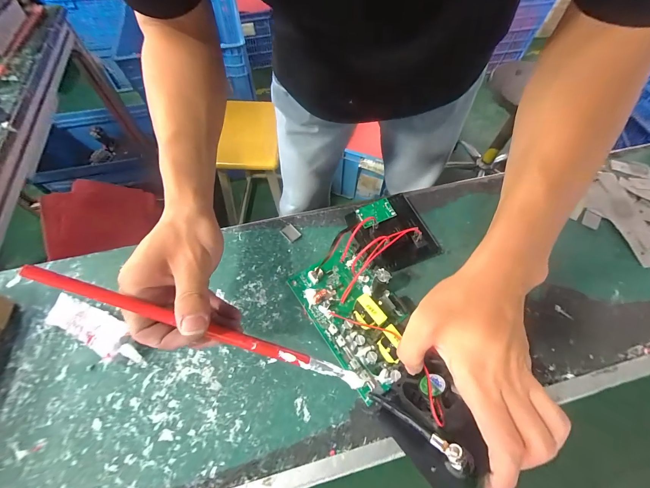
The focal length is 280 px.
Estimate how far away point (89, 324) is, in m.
0.270
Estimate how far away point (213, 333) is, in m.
0.215
